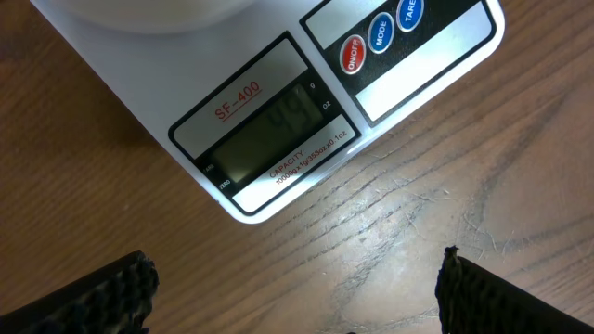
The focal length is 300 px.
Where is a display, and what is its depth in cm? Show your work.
Pixel: (277, 130)
Endpoints: (222, 170), (313, 102)
Span in pixels = sqrt((313 - 222)^2 + (170 - 102)^2) = 114 px
True span: about 5.2 cm
Distance = focal length * true span / span in pixels = 300 * 5.2 / 114 = 13.7 cm
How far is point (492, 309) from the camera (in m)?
0.07
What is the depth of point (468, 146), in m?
0.16
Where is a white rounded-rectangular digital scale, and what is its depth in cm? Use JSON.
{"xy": [264, 94], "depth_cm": 13.0}
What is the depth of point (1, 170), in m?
0.16
